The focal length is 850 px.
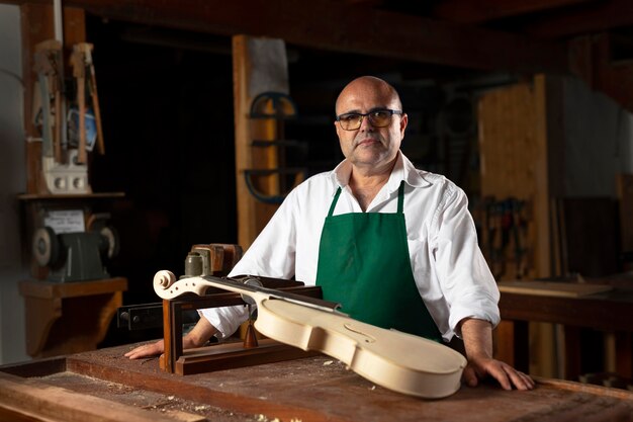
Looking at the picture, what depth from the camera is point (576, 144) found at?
306 inches

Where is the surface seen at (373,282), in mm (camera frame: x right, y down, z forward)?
(187, 235, 2797)

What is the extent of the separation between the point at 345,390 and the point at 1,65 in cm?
324

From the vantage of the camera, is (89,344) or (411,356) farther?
(89,344)

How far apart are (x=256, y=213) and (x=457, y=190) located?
2746 millimetres

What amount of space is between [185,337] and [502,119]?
5506mm

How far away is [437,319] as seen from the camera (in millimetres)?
2818

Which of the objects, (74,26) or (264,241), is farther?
(74,26)

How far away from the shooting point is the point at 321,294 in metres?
2.75

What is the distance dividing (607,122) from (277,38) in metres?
4.03

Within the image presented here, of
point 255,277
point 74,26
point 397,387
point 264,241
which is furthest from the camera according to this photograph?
point 74,26

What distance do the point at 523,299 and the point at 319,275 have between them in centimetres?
210

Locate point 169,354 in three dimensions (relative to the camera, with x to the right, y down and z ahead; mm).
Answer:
(-412, 402, 2389)

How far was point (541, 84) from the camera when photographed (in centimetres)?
742

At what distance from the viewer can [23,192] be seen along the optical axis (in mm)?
4570

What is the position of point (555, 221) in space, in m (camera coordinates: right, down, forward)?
(2.06, 0.09, 7.34)

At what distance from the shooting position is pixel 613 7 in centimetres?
677

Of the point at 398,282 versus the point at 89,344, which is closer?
the point at 398,282

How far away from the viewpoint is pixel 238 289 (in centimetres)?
230

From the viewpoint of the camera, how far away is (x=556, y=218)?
7.34 metres

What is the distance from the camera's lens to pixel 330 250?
291 cm

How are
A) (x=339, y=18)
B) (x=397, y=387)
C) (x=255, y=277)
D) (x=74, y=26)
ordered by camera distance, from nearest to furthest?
(x=397, y=387) < (x=255, y=277) < (x=74, y=26) < (x=339, y=18)

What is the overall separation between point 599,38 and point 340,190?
17.4ft
